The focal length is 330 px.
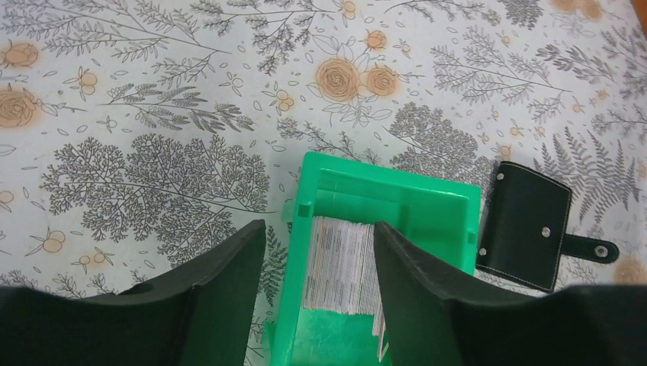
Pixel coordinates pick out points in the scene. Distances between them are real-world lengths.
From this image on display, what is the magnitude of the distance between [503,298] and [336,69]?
0.835 ft

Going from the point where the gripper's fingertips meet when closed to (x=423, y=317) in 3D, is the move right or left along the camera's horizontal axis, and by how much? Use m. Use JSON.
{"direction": "right", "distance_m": 0.026}

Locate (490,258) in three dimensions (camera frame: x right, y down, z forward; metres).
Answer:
(0.144, 0.062, 0.284)

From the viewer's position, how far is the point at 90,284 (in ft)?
0.739

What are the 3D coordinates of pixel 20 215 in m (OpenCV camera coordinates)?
(-0.206, 0.020, 0.220)

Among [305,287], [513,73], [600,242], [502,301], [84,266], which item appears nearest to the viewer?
[502,301]

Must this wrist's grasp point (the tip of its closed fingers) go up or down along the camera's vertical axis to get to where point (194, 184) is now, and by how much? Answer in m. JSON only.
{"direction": "up", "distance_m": 0.021}

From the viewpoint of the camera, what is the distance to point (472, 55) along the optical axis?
322 millimetres

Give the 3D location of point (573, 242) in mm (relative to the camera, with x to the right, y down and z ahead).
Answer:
(236, 54, 309)

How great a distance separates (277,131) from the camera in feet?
0.878

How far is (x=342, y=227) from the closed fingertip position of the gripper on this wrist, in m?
0.047

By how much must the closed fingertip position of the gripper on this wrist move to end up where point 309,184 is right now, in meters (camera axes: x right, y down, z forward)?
(-0.007, -0.020, 0.040)

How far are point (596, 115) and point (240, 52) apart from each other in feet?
1.234

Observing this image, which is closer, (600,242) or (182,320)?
(182,320)

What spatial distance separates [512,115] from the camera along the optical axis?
1.070ft

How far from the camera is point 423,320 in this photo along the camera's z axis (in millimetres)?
79

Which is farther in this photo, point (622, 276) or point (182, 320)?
point (622, 276)

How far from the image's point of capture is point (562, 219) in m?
0.306

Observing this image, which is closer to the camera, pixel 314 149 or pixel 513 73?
pixel 314 149

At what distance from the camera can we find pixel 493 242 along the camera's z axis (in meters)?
0.288

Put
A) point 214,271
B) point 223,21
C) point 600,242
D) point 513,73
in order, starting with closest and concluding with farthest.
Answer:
1. point 214,271
2. point 223,21
3. point 600,242
4. point 513,73

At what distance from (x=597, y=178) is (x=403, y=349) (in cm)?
36.8

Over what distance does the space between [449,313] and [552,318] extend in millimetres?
25

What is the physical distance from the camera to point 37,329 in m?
0.035

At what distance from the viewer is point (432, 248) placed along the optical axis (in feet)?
0.792

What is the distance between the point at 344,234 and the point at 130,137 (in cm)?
17.5

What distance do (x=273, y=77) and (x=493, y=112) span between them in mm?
215
